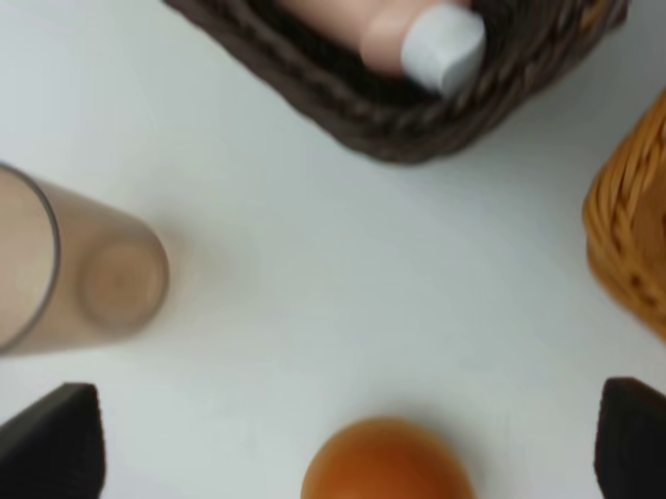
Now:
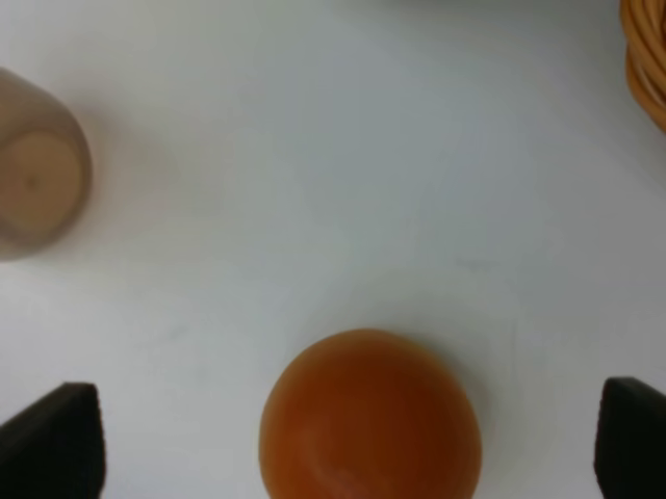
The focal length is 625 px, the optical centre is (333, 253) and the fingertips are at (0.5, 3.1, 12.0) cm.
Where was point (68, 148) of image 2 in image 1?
[149, 256]
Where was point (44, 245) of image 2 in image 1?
[129, 333]
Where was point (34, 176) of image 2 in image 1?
[121, 276]
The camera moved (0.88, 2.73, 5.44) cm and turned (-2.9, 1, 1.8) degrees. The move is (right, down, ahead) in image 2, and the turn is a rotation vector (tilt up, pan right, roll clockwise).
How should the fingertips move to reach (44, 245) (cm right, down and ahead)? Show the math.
Match in image 1: (129, 333)
Lens distortion: small
With the camera's turn undone = (129, 333) rotated by (2.9, -1, -1.8) degrees = (120, 308)
Shift in x = 120 − 44 = 76 px
Pixels from centre = 120 − 333 = -213 px
Depth = (focal length × move right − pixels from centre × move ahead) ÷ shift = (625 × 0.88 − (-213) × 5.44) ÷ 76 = (550 − (-1158.72)) ÷ 76 = 1708.72 ÷ 76 = 22.5 cm
Right of the camera = (x − centre x) × depth ÷ focal length = (44 − 333) × 22.5 ÷ 625 = -10.4 cm
Down from the camera = (y − centre y) × depth ÷ focal length = (245 − 253) × 22.5 ÷ 625 = -0.3 cm
Offset = (right, down, depth) − fingertips = (-10.4, -0.3, 22.5) − (0.5, 3.1, 12.0) = (-10.9, -3.4, 10.5) cm
Between the fingers? no
